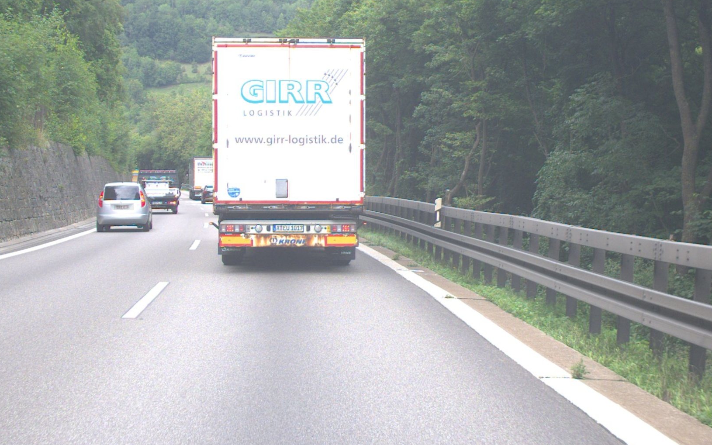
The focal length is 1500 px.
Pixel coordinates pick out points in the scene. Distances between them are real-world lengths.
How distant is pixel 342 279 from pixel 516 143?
28020 millimetres

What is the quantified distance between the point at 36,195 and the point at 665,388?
109ft

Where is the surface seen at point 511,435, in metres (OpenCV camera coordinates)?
(0.97, 1.33, 9.41)

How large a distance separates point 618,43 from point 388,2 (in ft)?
91.2

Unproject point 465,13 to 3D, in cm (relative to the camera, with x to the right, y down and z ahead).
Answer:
(383, -724, 5223)

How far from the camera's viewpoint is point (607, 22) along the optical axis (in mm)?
38231

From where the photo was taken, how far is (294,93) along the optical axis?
24207 mm

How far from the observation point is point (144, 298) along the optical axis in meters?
19.4

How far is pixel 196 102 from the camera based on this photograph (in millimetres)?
24285

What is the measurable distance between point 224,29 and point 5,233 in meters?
14.4

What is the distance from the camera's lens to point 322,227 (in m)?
24.6

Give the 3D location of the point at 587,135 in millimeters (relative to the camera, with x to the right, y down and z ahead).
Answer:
(6190, -2308, 40133)

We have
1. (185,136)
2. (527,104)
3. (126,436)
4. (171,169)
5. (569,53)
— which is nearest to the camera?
(126,436)

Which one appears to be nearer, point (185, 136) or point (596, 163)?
point (185, 136)

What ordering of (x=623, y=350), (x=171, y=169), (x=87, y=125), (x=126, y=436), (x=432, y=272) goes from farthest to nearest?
1. (x=171, y=169)
2. (x=87, y=125)
3. (x=432, y=272)
4. (x=623, y=350)
5. (x=126, y=436)

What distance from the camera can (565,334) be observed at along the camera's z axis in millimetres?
16210

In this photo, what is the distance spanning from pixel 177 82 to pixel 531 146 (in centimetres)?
2794

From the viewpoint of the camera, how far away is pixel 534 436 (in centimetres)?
948

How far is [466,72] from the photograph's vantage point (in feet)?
177

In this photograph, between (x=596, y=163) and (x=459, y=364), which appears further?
(x=596, y=163)

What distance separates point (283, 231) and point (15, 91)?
17186mm

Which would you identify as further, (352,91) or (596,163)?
(596,163)

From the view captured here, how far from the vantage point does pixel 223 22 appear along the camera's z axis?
2405cm
